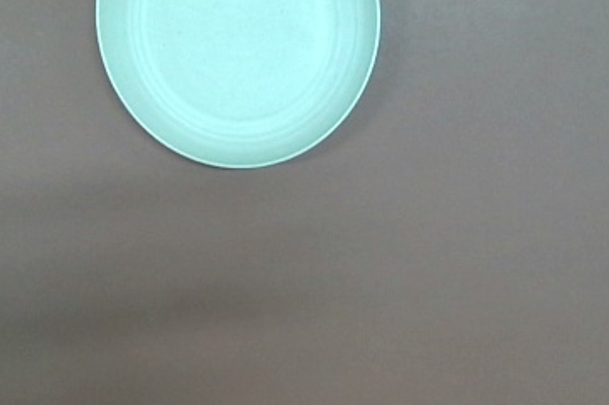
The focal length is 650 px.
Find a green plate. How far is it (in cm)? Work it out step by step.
Location: (239, 21)
Edge pixels: (95, 27), (381, 27)
Size in the image = 381 - 95 = 286 px
Actual size ~ 22.6 cm
Distance = focal length * actual size / size in the image = 650 * 22.6 / 286 = 51.4 cm
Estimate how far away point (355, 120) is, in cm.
55.4
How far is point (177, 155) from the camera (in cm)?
56.7
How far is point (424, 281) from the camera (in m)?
0.601
